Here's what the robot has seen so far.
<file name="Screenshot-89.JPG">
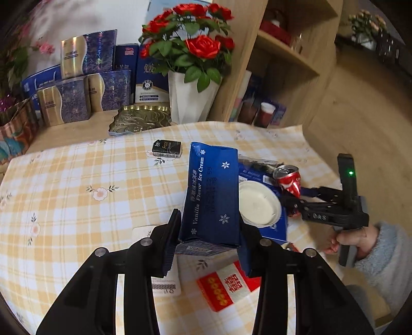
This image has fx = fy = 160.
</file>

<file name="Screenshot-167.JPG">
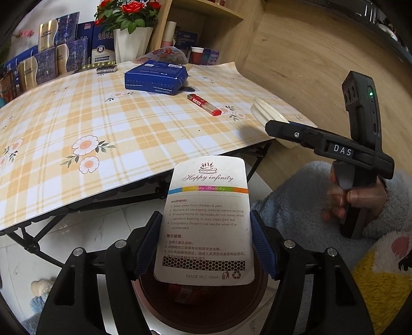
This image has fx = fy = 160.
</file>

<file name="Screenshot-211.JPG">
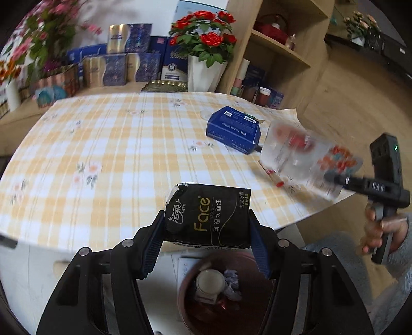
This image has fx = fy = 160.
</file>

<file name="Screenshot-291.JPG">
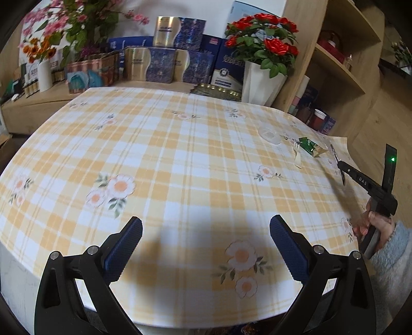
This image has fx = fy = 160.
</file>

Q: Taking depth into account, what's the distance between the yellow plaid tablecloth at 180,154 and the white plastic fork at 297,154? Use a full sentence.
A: The yellow plaid tablecloth at 180,154 and the white plastic fork at 297,154 are 30.3 centimeters apart.
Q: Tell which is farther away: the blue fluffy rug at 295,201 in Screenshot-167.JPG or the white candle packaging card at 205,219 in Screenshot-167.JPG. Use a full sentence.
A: Out of the blue fluffy rug at 295,201 in Screenshot-167.JPG and the white candle packaging card at 205,219 in Screenshot-167.JPG, the one further from the camera is the blue fluffy rug.
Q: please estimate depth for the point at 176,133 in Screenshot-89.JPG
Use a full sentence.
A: The point at 176,133 in Screenshot-89.JPG is at a depth of 43.5 centimeters.
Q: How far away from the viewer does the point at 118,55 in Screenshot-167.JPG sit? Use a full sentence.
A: The point at 118,55 in Screenshot-167.JPG lies at roughly 46.4 centimeters from the camera.
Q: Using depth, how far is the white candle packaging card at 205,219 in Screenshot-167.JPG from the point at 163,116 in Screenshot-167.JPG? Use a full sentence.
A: The Euclidean distance from the white candle packaging card at 205,219 in Screenshot-167.JPG to the point at 163,116 in Screenshot-167.JPG measures 20.0 centimeters.
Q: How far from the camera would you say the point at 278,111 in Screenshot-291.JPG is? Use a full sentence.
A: Seen from the camera, the point at 278,111 in Screenshot-291.JPG lies at a depth of 54.6 centimeters.
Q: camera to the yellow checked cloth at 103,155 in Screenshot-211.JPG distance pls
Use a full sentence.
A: Seen from the camera, the yellow checked cloth at 103,155 in Screenshot-211.JPG lies at a depth of 27.3 centimeters.
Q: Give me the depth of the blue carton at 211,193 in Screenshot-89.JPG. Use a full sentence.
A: The blue carton at 211,193 in Screenshot-89.JPG is at a depth of 10.3 centimeters.
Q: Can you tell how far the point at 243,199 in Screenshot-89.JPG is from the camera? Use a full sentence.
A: The point at 243,199 in Screenshot-89.JPG sits 24.3 centimeters from the camera.
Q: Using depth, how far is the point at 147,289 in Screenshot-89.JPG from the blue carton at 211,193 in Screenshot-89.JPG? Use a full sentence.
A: Taking depth into account, the point at 147,289 in Screenshot-89.JPG and the blue carton at 211,193 in Screenshot-89.JPG are 7.0 centimeters apart.
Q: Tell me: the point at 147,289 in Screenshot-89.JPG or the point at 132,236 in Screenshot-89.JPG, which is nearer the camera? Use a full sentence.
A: Between the point at 132,236 in Screenshot-89.JPG and the point at 147,289 in Screenshot-89.JPG, the nearer to the camera turns out to be the point at 147,289 in Screenshot-89.JPG.
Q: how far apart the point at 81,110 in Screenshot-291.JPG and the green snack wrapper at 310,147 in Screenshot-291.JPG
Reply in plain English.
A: Straight-line distance, the point at 81,110 in Screenshot-291.JPG to the green snack wrapper at 310,147 in Screenshot-291.JPG: 64.6 centimeters.
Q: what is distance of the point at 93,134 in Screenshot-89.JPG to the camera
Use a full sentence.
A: Looking through the camera, the point at 93,134 in Screenshot-89.JPG is about 40.1 centimeters away.
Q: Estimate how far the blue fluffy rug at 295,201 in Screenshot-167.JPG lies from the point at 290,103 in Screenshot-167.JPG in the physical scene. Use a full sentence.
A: The estimated distance from the blue fluffy rug at 295,201 in Screenshot-167.JPG to the point at 290,103 in Screenshot-167.JPG is 59.4 centimeters.
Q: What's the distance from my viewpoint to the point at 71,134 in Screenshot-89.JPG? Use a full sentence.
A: Along the camera's viewing axis, the point at 71,134 in Screenshot-89.JPG is 37.9 centimeters out.
